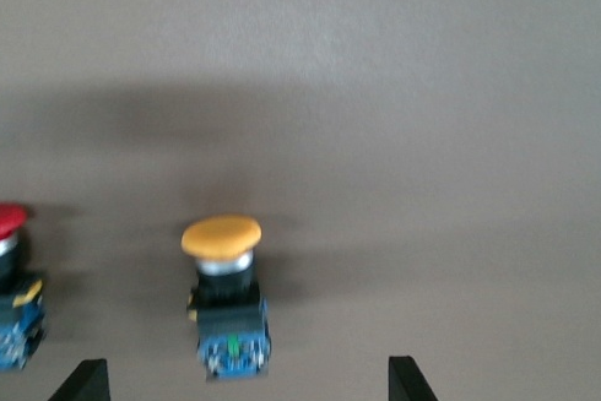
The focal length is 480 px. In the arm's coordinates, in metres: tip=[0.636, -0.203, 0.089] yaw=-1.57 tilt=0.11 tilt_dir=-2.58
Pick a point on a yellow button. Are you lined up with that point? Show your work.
Yellow button: pixel (223, 296)
Spot straight below the gripper: (247, 281)
Offset right in the picture ~ -0.012 m
Offset up in the picture ~ -0.008 m
Picture right, in the arm's axes = (cos(yaw), sin(yaw)) = (cos(-1.57), sin(-1.57)) = (0.001, -1.000)
Picture up, in the arm's axes = (-sin(yaw), cos(yaw)) = (1.000, 0.001)
Move = offset right * picture right + offset up * picture up = -0.012 * (0.001, -1.000) + (-0.008) * (1.000, 0.001) = (-0.008, 0.012) m
New position = tip + move = (0.636, -0.203) + (-0.008, 0.012) = (0.628, -0.191) m
Length of the move = sqrt((-0.008)**2 + 0.012**2) = 0.014 m
Lined up (within 0.02 m)? 0.014 < 0.02, so yes
